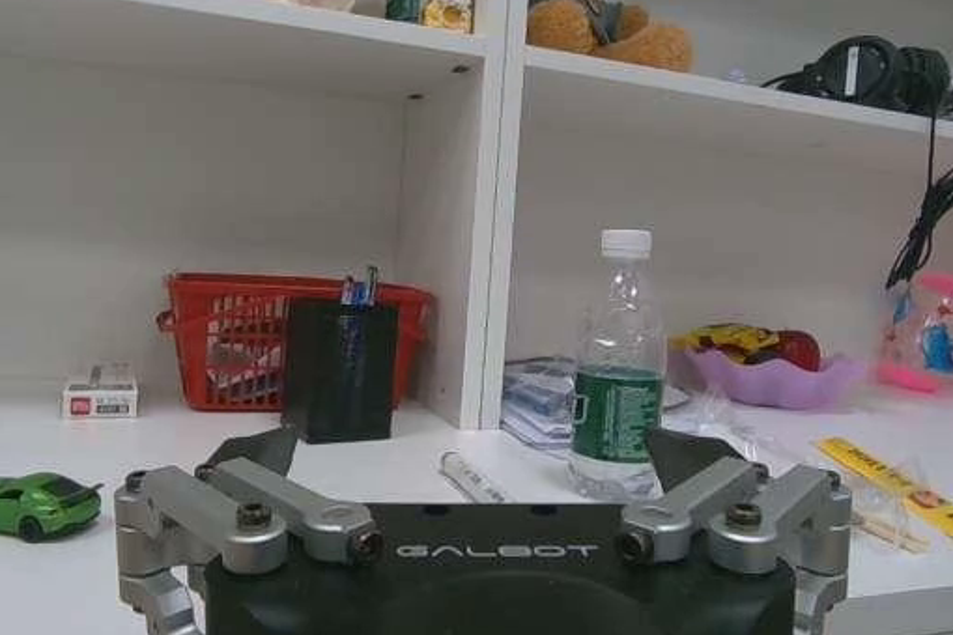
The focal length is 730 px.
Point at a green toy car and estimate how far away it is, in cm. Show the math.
Pixel: (36, 508)
Opposite edges: (16, 479), (16, 533)
Size in the image = 533 - 479 = 54 px
Physical size ≈ 2.7 cm
Distance from the camera = focal length * physical size / size in the image = 730 * 2.7 / 54 = 36.5 cm
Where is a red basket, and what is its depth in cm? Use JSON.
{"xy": [227, 318], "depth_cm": 63.3}
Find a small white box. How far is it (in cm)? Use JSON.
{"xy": [105, 393], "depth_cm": 60.2}
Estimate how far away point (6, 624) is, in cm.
27.8
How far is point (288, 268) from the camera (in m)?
0.827
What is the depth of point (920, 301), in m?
1.080
